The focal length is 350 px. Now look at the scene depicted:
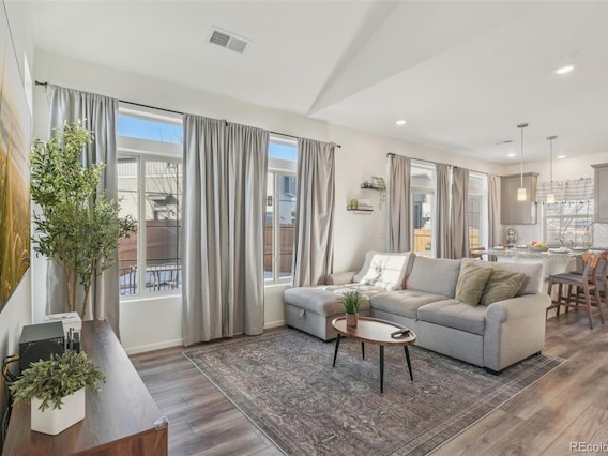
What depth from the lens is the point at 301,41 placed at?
3416mm

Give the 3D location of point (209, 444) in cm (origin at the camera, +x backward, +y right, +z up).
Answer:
(-220, -61, -139)

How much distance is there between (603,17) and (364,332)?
308cm

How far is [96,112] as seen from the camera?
3323 millimetres

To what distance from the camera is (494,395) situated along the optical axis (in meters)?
2.83

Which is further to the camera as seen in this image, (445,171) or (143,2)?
(445,171)

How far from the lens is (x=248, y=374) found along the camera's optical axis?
3.21 meters

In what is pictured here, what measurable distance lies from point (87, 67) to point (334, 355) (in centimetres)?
375

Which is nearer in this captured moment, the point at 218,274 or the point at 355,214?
the point at 218,274

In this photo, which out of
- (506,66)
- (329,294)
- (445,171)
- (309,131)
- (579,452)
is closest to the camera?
(579,452)

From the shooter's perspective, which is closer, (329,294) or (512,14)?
(512,14)

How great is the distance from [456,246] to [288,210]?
12.7ft

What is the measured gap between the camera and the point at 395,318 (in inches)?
165

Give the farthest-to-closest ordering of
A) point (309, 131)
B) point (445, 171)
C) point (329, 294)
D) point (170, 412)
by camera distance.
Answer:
point (445, 171)
point (309, 131)
point (329, 294)
point (170, 412)

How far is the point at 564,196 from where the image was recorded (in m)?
7.61

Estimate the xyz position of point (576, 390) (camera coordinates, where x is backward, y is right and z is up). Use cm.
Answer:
(-294, 228, -136)

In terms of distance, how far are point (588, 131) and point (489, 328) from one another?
4408 mm

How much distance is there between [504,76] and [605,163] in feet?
16.8

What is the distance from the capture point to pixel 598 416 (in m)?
2.54

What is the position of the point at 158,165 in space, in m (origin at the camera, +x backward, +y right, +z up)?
(-3.95, -1.68, 0.72)

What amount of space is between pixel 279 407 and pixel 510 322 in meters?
2.27

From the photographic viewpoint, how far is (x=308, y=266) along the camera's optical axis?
4.89 metres

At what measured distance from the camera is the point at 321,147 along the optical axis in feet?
16.6
